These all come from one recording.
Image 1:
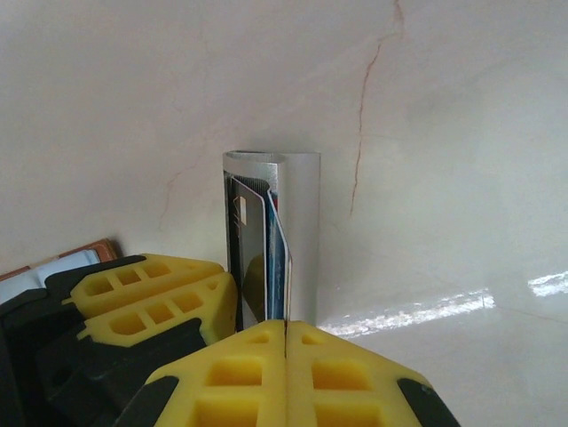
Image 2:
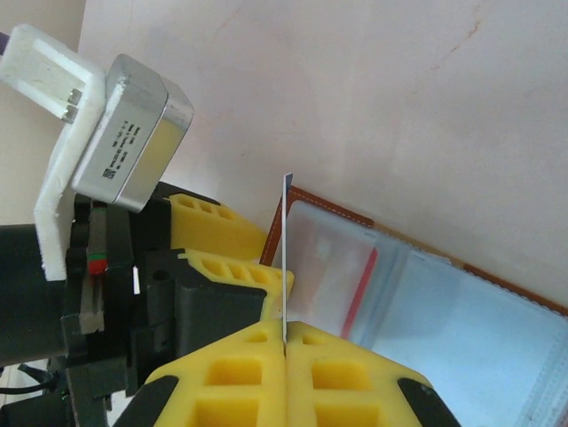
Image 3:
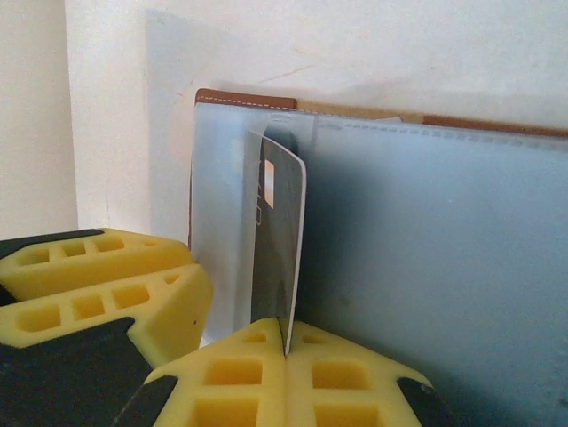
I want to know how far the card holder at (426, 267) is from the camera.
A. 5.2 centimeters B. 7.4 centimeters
B.
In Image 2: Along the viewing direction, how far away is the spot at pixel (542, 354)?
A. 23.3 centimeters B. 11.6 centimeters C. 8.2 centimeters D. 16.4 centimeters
B.
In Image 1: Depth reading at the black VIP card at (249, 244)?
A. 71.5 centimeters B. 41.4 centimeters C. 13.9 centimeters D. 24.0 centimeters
C.
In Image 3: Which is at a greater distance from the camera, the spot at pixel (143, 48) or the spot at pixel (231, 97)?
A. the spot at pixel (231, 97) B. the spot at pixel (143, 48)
B.
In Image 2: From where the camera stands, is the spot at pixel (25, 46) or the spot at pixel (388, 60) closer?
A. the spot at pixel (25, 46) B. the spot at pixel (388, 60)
A.
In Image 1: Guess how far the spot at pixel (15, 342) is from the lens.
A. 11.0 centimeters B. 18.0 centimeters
A.
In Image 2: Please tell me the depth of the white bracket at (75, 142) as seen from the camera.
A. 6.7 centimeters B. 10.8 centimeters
B.
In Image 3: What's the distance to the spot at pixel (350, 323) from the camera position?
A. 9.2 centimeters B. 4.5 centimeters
A.
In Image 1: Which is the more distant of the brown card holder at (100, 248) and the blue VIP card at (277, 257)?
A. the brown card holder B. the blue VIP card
A.
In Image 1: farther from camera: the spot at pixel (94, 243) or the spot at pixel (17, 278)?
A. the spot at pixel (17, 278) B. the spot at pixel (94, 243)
A.
